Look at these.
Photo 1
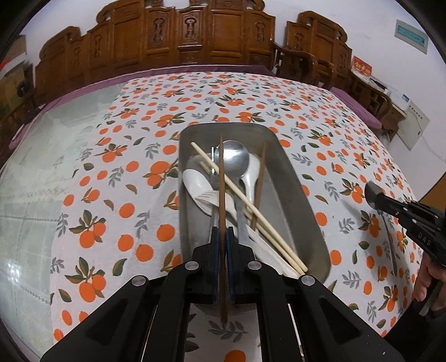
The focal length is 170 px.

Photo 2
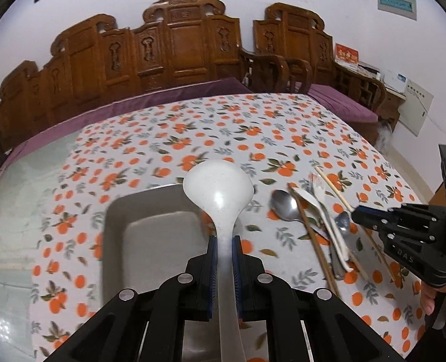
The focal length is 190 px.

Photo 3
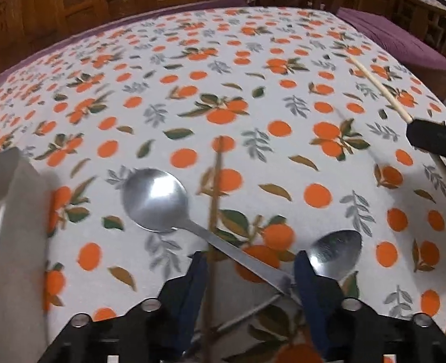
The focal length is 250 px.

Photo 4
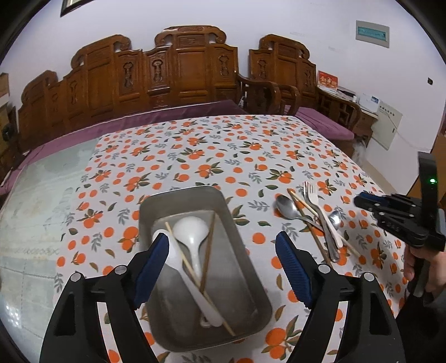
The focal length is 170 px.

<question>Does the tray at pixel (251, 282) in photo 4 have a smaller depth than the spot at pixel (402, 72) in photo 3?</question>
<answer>Yes</answer>
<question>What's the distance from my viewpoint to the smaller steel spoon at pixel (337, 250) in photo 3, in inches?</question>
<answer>5.1 in</answer>
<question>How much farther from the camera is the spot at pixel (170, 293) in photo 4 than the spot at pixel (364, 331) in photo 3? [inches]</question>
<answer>5.1 in</answer>
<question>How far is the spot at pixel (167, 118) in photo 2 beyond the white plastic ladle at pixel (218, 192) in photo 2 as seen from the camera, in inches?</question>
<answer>13.8 in</answer>
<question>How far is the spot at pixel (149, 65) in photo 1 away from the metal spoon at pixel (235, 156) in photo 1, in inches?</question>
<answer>46.6 in</answer>
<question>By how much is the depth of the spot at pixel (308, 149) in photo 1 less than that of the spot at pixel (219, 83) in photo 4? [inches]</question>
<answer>31.8 in</answer>
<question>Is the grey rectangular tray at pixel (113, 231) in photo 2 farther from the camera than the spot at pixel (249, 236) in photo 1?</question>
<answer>Yes</answer>
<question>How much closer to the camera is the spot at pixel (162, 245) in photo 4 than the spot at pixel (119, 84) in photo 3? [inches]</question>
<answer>7.1 in</answer>
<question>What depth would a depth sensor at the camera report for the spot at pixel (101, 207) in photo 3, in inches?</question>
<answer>6.9 in</answer>
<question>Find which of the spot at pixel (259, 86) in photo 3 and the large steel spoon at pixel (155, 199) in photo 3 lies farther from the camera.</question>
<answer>The spot at pixel (259, 86) in photo 3</answer>
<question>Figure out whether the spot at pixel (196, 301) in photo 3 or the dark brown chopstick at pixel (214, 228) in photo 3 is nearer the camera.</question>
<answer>The spot at pixel (196, 301) in photo 3</answer>
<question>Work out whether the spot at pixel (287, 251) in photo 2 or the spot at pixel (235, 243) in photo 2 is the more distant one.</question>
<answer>The spot at pixel (287, 251) in photo 2</answer>
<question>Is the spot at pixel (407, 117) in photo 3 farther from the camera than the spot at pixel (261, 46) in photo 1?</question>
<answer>No</answer>
